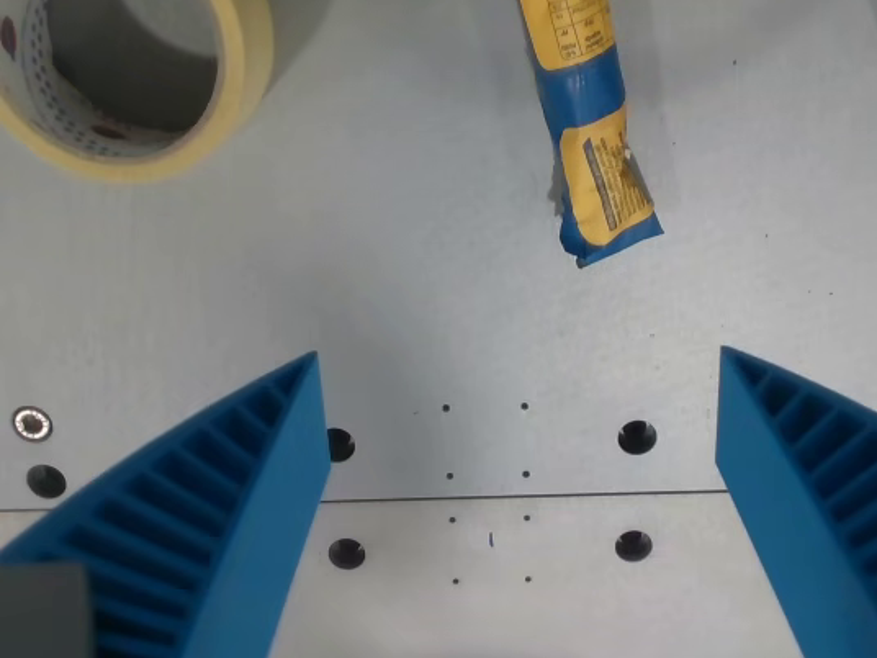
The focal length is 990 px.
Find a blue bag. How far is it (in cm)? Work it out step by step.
Pixel: (593, 125)
Endpoints: (544, 114), (624, 96)
Size in the image = sqrt((624 - 544)^2 + (114 - 96)^2) = 82 px
Actual size ≈ 3.1 cm
Distance = focal length * actual size / size in the image = 990 * 3.1 / 82 = 37.4 cm
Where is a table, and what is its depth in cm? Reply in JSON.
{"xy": [408, 288], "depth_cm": 42.9}
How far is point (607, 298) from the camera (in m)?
0.432
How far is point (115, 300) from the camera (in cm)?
43.0
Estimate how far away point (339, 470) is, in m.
0.464
